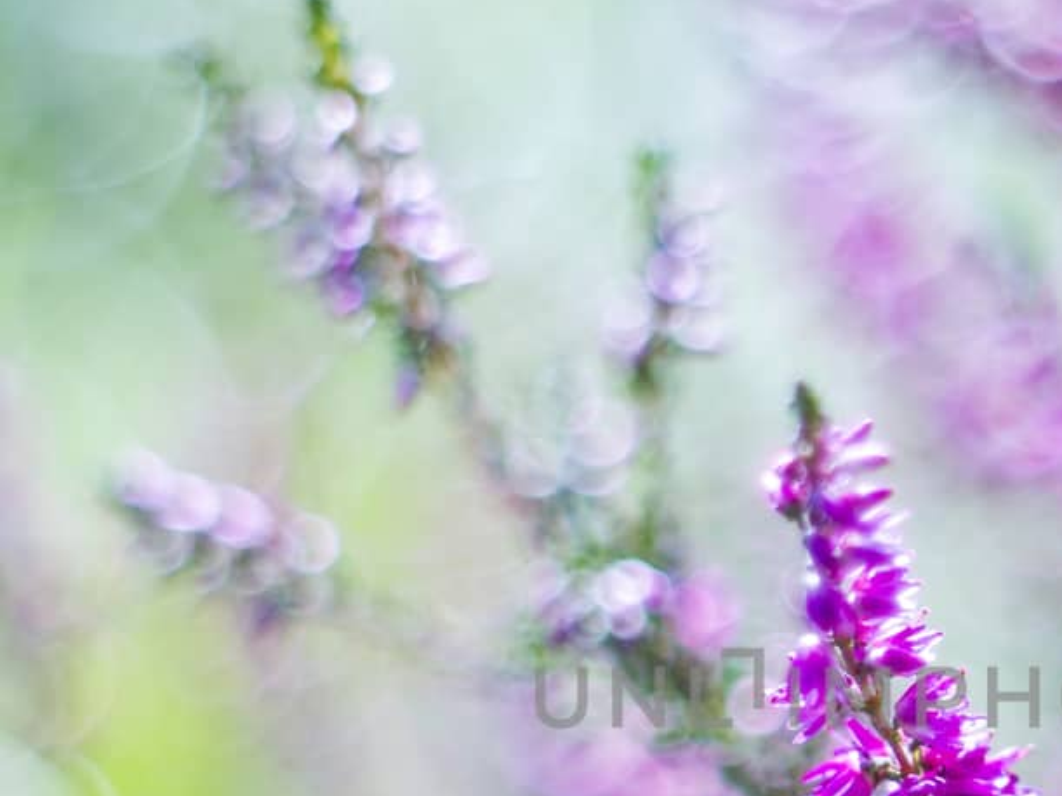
Checking: how far is the heather sprig at [351, 197] from my camera right now? No need to be exact. Answer in a sentence. Answer: The camera sees the heather sprig at [351, 197] at a depth of 10 in.
Estimate the distance from the camera to pixel [558, 511]. No need to be exact. Answer in a sentence. Answer: Pixel [558, 511] appears at a camera distance of 10 in.
Estimate the distance from the camera to pixel [918, 247]. No need to be exact. Answer in a sentence. Answer: Seen from the camera, pixel [918, 247] lies at a depth of 13 in.
How far off is pixel [845, 553] from whoever took this picture? No need to be exact. Answer in a sentence. Answer: The camera sees pixel [845, 553] at a depth of 8 in.
how far away is pixel [430, 381] from the camera in this shot
No need to be exact. Answer in a sentence. Answer: In this image, the depth of pixel [430, 381] is roughly 10 in.
Straight-line distance, pixel [558, 511] to pixel [845, 553]? No need to be exact. Answer in a sentence. Answer: A straight line from pixel [558, 511] to pixel [845, 553] would be 2 in long.
